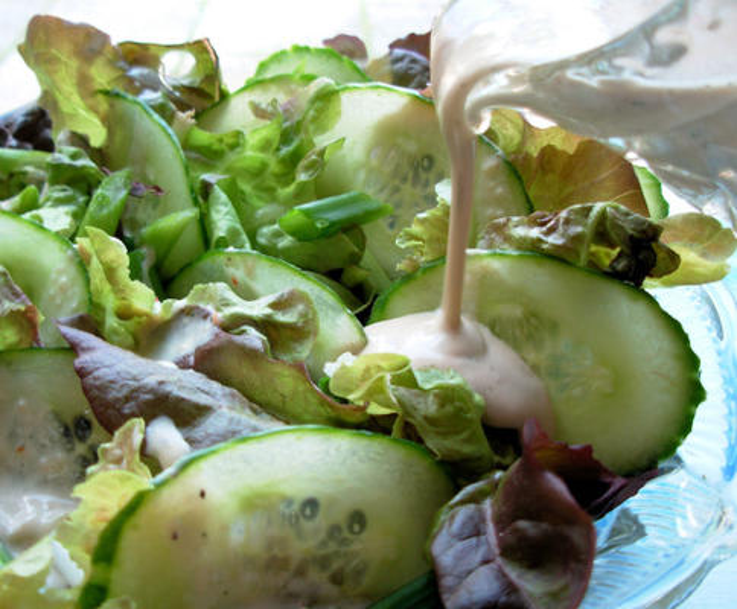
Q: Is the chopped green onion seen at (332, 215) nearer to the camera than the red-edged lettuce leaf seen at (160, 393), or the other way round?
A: The red-edged lettuce leaf.
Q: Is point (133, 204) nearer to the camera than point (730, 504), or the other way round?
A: Point (730, 504).
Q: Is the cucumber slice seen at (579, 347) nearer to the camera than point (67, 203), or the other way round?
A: The cucumber slice seen at (579, 347).
